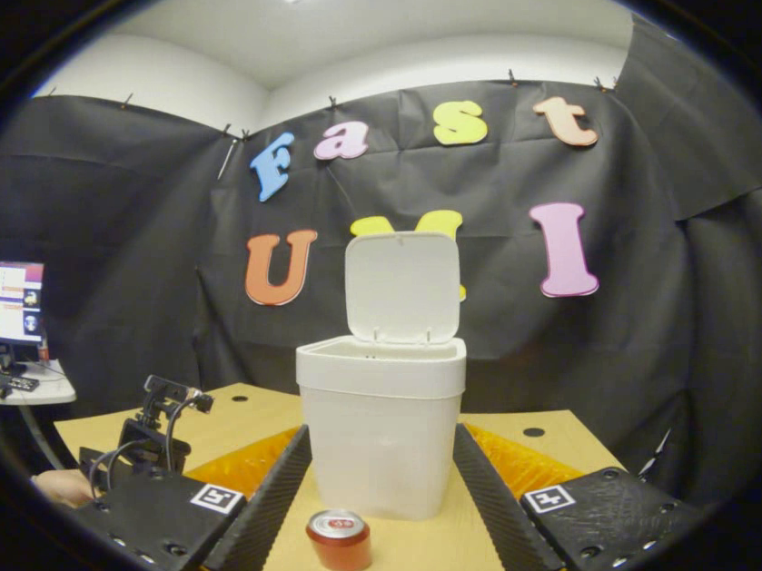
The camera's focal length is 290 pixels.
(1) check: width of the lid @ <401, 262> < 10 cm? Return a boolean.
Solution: false
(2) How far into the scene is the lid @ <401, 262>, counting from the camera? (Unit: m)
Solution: 0.475 m
